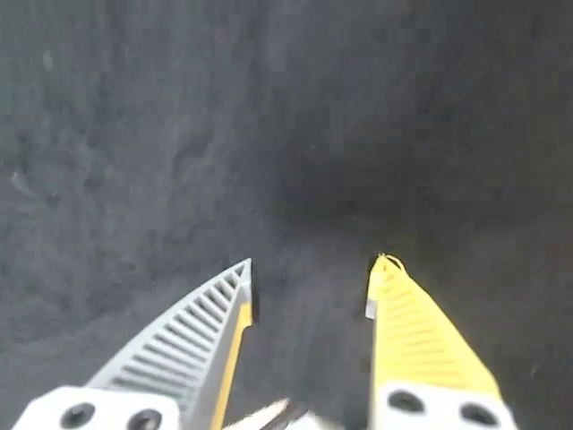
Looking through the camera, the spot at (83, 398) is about 0.073 m away.
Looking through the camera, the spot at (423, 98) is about 0.129 m away.
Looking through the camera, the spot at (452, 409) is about 0.071 m away.
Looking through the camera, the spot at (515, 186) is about 0.142 m away.
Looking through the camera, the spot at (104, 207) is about 0.144 m away.
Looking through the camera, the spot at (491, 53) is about 0.124 m away.
